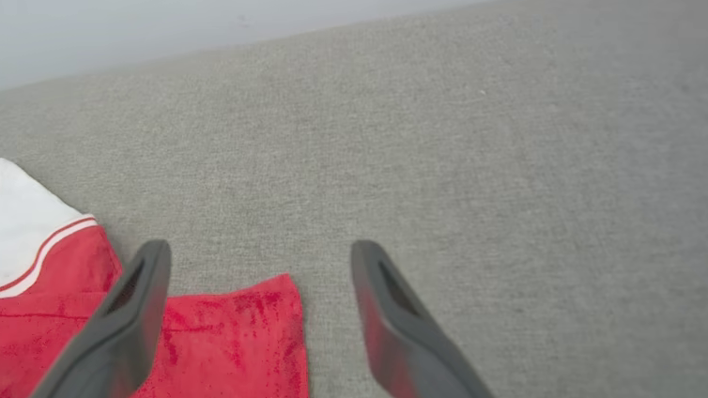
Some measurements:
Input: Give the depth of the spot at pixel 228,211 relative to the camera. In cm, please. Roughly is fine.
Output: About 24 cm.
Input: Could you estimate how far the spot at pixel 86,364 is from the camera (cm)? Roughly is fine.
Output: About 6 cm.
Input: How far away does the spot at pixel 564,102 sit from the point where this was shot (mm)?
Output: About 277 mm.
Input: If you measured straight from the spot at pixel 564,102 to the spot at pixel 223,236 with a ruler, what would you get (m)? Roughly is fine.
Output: About 0.20 m.
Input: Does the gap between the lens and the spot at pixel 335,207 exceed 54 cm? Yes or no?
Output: No.
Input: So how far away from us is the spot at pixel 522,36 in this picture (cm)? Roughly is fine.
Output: About 33 cm.
